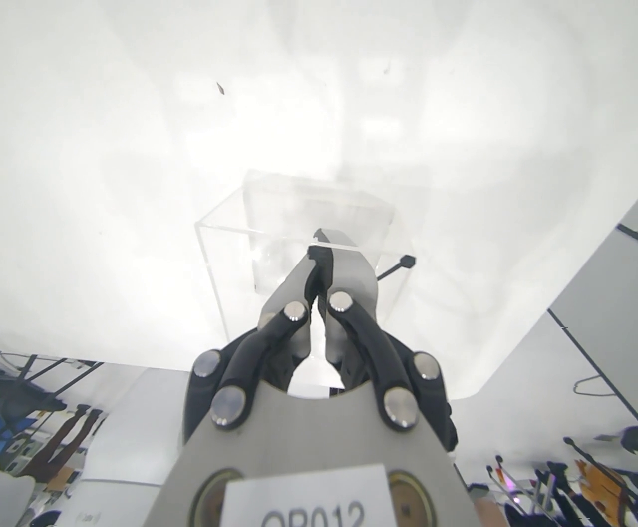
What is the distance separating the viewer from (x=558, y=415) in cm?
179.6

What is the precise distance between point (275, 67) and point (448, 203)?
10.1 cm

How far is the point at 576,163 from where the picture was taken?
100 mm

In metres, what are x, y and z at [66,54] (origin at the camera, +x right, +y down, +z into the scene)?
(-0.111, -0.086, 0.095)

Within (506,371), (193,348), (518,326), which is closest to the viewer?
(518,326)

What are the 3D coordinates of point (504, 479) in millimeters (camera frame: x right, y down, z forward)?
(2025, 2525, 2471)

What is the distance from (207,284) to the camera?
177mm

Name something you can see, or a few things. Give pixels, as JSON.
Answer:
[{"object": "clear box", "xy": [225, 259]}]

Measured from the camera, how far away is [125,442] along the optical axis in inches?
15.44

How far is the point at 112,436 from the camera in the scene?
0.40 metres

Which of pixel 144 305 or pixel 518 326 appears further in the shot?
pixel 144 305

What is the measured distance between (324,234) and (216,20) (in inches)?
3.85

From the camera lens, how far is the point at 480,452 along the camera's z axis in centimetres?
250.4

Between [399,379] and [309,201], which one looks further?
[309,201]

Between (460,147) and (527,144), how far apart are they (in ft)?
0.09

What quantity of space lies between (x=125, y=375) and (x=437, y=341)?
10.178 feet

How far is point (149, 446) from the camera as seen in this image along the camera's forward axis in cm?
40.3

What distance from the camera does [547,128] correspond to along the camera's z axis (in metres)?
0.09
